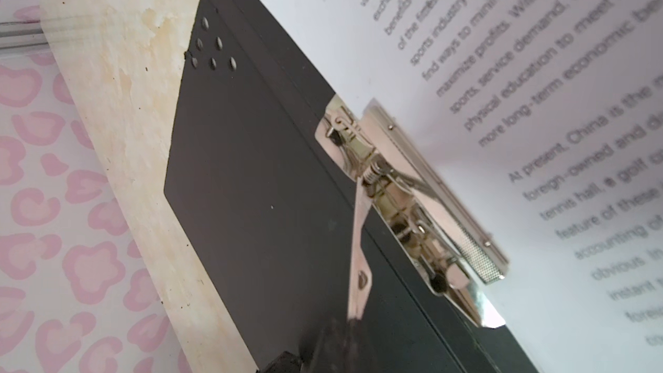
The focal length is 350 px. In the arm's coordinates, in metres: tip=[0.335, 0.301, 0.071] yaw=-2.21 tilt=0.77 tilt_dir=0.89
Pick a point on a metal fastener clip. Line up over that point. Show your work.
Metal fastener clip: pixel (418, 205)
Going straight down, the gripper lands at: (432, 246)
Error right in the picture ~ -0.008 m
Error up in the picture ~ 0.013 m
Picture right, in the arm's axes = (cos(yaw), sin(yaw)) = (cos(-2.21), sin(-2.21)) = (-0.597, -0.803)
Picture up, in the arm's axes = (-sin(yaw), cos(yaw)) = (0.803, -0.597)
Move = error right * picture right + error up * picture up = -0.008 * (-0.597, -0.803) + 0.013 * (0.803, -0.597) = (0.015, -0.001) m
New position = tip + move = (0.335, 0.301) + (0.015, -0.001) = (0.350, 0.300) m
Distance to move = sqrt(0.015**2 + (-0.001)**2) = 0.015 m
Already lined up (within 0.02 m)? 0.015 < 0.02, so yes
